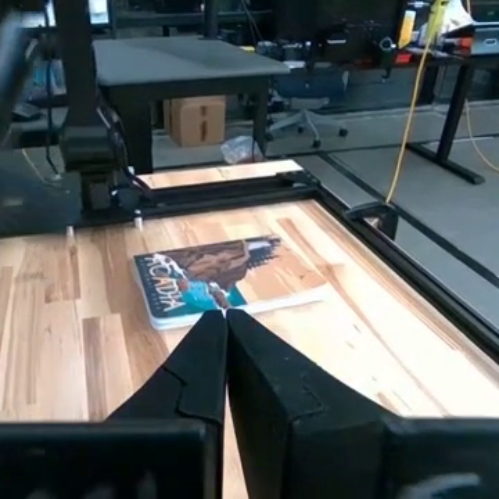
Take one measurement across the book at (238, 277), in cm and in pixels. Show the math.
Actual size ≈ 22.4 cm
Edge pixels: (143, 293), (311, 265)
Size in pixels = √((311 - 143)² + (293 - 265)²) = 170 px
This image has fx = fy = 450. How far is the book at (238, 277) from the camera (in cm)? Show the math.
Distance from the camera = focal length × actual size / size in pixels = 450 × 22.4 / 170 = 59.3 cm
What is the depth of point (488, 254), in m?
2.096
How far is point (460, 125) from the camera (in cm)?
366.7
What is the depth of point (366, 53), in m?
2.155
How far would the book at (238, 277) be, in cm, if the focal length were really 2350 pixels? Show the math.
Distance from the camera = focal length × actual size / size in pixels = 2350 × 22.4 / 170 = 309.6 cm
